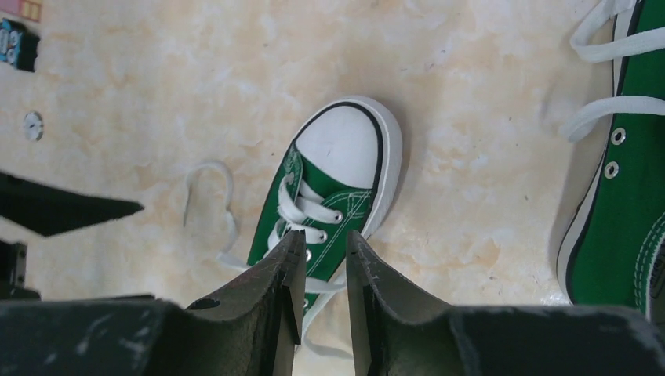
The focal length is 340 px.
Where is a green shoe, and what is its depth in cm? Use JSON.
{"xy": [333, 186], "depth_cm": 23.5}
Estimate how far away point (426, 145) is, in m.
0.251
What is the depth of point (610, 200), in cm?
17.5
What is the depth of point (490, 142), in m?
0.233
